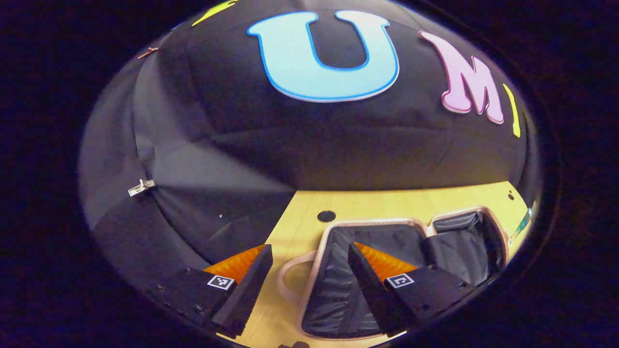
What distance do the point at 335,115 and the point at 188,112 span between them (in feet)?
1.441

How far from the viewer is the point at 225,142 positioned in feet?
1.330

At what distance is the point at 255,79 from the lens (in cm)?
25.4

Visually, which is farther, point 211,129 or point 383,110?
point 211,129

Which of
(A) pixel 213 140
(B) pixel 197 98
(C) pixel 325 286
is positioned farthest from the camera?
(A) pixel 213 140

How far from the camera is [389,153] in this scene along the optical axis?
1.187 feet

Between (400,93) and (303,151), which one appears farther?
(303,151)

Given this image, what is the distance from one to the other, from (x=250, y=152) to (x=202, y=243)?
1.326ft

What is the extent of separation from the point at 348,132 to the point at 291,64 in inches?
8.34

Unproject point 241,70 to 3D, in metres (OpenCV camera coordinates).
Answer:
(-0.157, -0.265, 0.236)

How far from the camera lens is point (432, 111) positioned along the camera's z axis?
249mm

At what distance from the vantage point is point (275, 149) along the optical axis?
1.343ft

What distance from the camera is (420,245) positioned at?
0.229 metres

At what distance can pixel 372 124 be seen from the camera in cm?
31.0

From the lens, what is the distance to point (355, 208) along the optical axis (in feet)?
1.462

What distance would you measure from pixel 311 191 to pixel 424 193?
40.5cm

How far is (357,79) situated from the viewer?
9.34 inches

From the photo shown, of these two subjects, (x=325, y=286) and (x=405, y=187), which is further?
(x=405, y=187)

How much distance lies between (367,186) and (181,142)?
2.062ft

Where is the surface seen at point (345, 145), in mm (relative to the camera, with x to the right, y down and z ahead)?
(79, -86, 367)

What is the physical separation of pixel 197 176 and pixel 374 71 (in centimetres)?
56.2

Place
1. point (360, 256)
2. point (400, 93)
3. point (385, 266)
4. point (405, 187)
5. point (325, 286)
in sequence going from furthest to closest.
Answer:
point (405, 187) → point (400, 93) → point (325, 286) → point (360, 256) → point (385, 266)

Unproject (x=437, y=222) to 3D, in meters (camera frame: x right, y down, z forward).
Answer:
(0.286, 0.117, 0.258)
